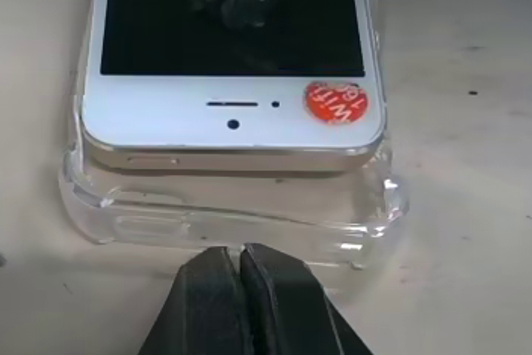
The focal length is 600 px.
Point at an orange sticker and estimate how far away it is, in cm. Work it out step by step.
Pixel: (336, 100)
Opposite edges: (305, 102), (368, 105)
Span in the image = sqrt((368 - 305)^2 + (105 - 102)^2) = 63 px
True span ≈ 1.1 cm
Depth = focal length * true span / span in the image = 600 * 1.1 / 63 = 10.5 cm
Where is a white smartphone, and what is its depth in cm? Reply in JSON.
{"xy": [228, 120], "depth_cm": 10.9}
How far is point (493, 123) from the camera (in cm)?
12.3
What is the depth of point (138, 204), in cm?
10.9
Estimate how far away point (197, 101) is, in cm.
11.1
